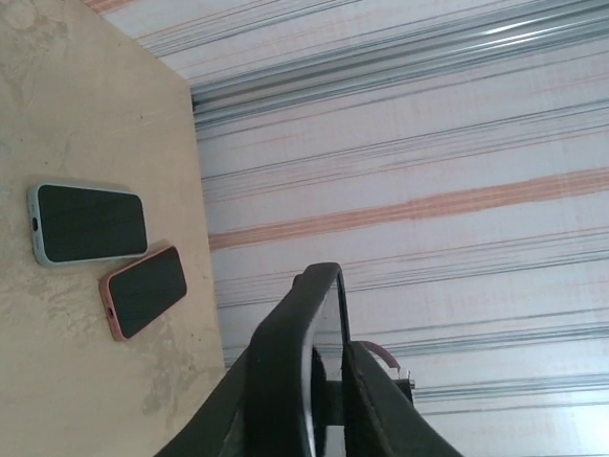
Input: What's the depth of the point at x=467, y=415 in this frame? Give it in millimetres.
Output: 654mm.
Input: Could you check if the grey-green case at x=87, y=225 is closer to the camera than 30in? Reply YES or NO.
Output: YES.
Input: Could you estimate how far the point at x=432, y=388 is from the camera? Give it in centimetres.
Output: 66.5cm.
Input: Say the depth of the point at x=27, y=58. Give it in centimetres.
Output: 36.3cm.
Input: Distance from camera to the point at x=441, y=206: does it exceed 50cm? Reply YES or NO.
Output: YES.
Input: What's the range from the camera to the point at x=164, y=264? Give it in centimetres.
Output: 51.5cm.
